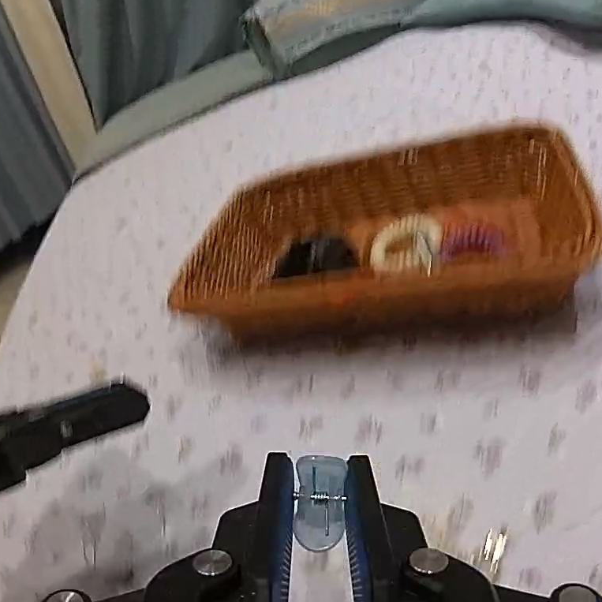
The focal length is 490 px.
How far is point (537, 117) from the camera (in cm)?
50.3
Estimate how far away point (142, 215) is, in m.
0.65
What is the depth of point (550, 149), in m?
0.31
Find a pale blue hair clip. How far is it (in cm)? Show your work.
Location: (320, 504)
Edges: (318, 552), (322, 455)
Size in the image = √((322 − 318)² + (552 − 455)²) = 97 px
Physical size ≈ 2.6 cm
Distance from the camera = focal length × physical size ÷ size in the image = 490 × 2.6 ÷ 97 = 13.1 cm
